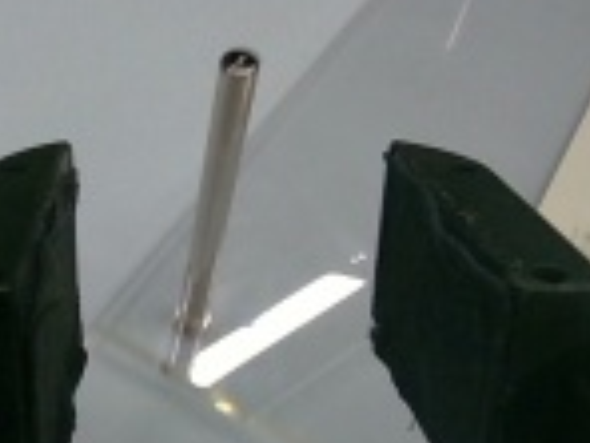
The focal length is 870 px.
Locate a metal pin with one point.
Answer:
[213, 201]

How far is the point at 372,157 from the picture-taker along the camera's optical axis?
0.223m

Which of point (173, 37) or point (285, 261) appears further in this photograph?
point (173, 37)

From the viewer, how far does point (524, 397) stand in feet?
0.273

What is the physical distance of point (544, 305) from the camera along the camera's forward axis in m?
0.080

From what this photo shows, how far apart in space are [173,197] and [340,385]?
5.9 centimetres

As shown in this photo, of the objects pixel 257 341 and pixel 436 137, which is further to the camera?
pixel 436 137

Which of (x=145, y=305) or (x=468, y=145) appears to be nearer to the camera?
(x=145, y=305)

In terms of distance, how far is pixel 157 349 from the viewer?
171 millimetres

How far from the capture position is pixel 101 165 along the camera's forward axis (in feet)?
0.663

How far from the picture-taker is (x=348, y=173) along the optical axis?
0.712 ft

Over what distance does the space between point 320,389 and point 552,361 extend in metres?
0.095

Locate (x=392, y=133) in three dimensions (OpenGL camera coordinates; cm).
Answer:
(2.4, 2.2, -23.0)

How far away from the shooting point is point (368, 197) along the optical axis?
21.3 centimetres

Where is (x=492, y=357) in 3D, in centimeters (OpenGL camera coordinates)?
(1.8, -1.3, -8.4)

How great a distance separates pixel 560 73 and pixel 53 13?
0.146 meters

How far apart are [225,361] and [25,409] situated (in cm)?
9.5

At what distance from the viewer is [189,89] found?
0.743 ft
